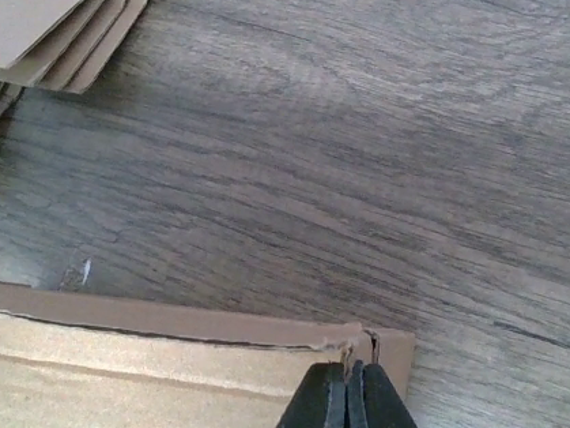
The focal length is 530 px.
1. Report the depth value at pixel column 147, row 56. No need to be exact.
Looks like 11in.
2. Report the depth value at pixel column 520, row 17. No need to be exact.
Looks like 9in.
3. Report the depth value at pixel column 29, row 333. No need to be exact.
Looks like 6in.
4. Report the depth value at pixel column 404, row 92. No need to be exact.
Looks like 9in.
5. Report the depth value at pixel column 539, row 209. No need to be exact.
Looks like 8in.
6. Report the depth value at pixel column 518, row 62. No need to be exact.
Looks like 9in.
